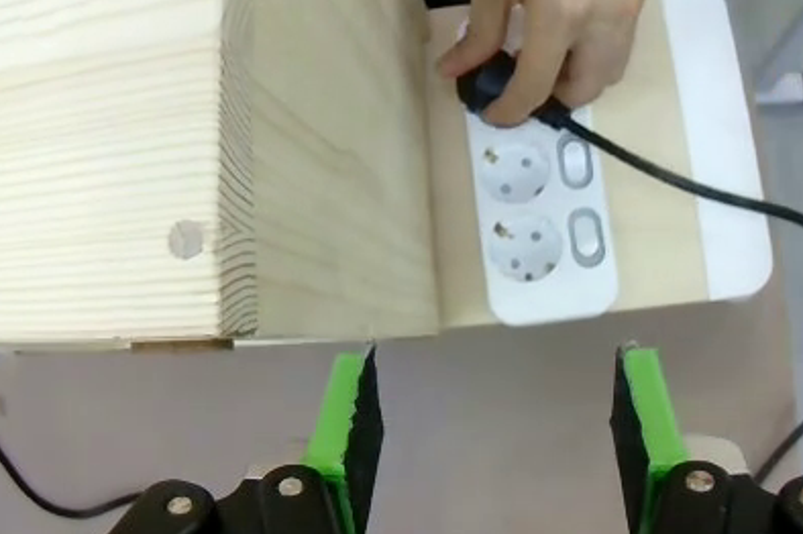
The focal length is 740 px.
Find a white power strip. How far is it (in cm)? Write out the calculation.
Location: (541, 192)
Endpoints: (479, 221), (606, 205)
Size in pixels = sqrt((606 - 479)^2 + (221 - 205)^2) = 128 px
Physical size ≈ 6.8 cm
Distance = focal length * physical size / size in pixels = 740 * 6.8 / 128 = 39.3 cm
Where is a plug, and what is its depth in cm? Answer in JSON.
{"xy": [486, 80], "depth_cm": 37.7}
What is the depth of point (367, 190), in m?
0.27
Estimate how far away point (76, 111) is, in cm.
14.9
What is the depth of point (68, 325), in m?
0.14
